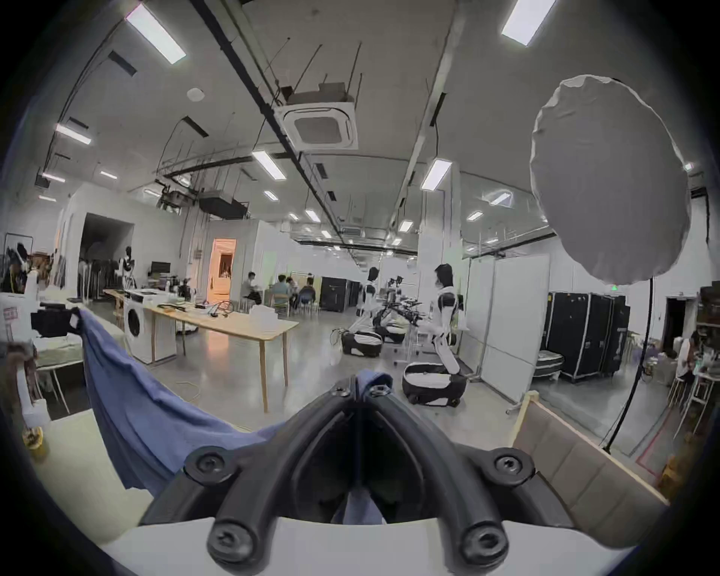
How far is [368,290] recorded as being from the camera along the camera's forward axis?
11.545ft

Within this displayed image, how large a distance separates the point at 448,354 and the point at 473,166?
5.771 m

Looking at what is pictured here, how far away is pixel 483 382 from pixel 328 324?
438.3 centimetres

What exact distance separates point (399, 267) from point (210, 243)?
23.530 feet

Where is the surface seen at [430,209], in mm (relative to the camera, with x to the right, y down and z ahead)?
(1985, -2209, 5523)

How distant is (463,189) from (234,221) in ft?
26.331

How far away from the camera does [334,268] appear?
833.7cm

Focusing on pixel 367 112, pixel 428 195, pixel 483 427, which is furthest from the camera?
pixel 428 195

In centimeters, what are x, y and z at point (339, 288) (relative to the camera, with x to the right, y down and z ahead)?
(-78.0, -0.4, 801.7)

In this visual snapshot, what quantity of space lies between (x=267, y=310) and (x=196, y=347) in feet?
6.926

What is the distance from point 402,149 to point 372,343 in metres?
5.115

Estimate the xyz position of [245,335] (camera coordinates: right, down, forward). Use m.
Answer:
(-0.902, 0.366, 1.486)

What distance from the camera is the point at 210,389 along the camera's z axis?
169.9 centimetres

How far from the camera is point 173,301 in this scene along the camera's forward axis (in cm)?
191.5

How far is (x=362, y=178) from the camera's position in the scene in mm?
6978

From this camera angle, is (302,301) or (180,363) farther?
(302,301)

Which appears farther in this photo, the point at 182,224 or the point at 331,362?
the point at 182,224

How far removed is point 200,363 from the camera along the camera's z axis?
2161 mm

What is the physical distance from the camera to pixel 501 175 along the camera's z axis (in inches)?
198.38

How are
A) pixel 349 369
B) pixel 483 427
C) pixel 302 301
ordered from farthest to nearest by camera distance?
pixel 302 301, pixel 349 369, pixel 483 427

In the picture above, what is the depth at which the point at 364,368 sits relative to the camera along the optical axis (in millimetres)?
3052

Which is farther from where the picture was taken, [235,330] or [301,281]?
[301,281]

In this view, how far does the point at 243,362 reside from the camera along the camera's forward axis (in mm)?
2577
